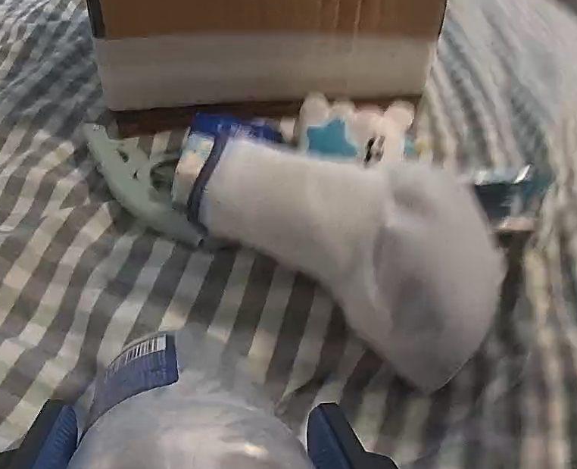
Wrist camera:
Where along the depth axis is the spot at (118, 47), counting from the camera? -> Roughly 230 mm
Tell me which of the spot at (228, 26) and the spot at (406, 260) is more distant from the lens. -> The spot at (228, 26)
For this image, determine the depth of the spot at (372, 176). -> Roughly 162 mm
Where along the depth axis is the spot at (26, 127), counting from the camera? -> Roughly 253 mm
Of the spot at (21, 388) and the spot at (219, 295), which is a longer way from the camera? -> The spot at (219, 295)
Roughly how far is the spot at (118, 47) from the spot at (228, 26) in the actual scene? -> Roughly 61 mm
